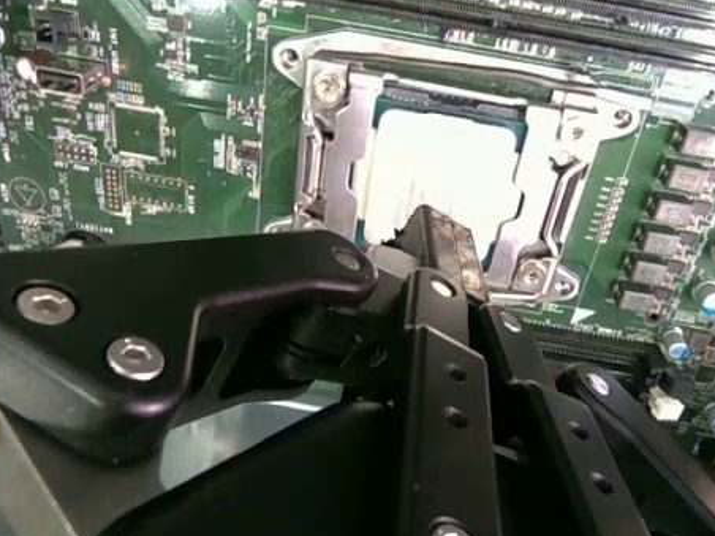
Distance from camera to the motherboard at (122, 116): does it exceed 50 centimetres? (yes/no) No.
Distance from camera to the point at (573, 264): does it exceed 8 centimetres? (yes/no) Yes.
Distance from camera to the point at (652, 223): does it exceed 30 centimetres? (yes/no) No.
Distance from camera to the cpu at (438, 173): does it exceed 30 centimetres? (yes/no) No.
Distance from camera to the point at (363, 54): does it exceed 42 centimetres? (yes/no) No.
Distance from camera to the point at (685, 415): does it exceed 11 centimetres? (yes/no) Yes.
